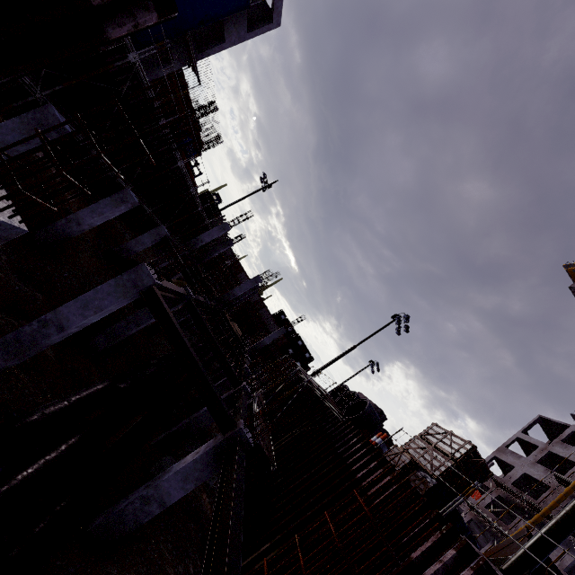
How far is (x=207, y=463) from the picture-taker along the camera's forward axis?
23.8 ft

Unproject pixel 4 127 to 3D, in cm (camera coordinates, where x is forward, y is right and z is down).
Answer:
(750, -739, -418)

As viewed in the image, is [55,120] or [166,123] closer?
[166,123]

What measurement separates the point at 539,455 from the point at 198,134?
168 feet

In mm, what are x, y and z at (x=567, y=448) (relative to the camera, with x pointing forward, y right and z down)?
(31984, 31135, 17941)

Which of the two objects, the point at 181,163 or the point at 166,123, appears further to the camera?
the point at 181,163

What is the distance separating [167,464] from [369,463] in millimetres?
7215

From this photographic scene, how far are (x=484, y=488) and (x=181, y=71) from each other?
175ft

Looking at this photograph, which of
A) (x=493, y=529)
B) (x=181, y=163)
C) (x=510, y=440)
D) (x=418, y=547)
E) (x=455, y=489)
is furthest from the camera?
(x=510, y=440)

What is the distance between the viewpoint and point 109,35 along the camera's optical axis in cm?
457

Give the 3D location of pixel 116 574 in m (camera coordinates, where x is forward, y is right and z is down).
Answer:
(6.34, -3.77, 6.33)

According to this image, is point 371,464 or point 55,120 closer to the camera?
point 55,120

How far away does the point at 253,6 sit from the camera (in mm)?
21828

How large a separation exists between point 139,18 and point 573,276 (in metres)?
65.5

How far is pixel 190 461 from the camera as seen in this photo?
23.6ft

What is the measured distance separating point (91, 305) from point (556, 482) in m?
44.0

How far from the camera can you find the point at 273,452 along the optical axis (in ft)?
49.3

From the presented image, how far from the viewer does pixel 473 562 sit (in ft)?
19.9

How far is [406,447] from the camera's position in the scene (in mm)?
11430

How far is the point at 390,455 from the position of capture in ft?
37.6

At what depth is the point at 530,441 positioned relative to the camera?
3519 centimetres

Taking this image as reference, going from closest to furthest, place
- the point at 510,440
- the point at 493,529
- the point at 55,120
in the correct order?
the point at 55,120 → the point at 493,529 → the point at 510,440

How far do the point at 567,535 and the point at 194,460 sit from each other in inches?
337
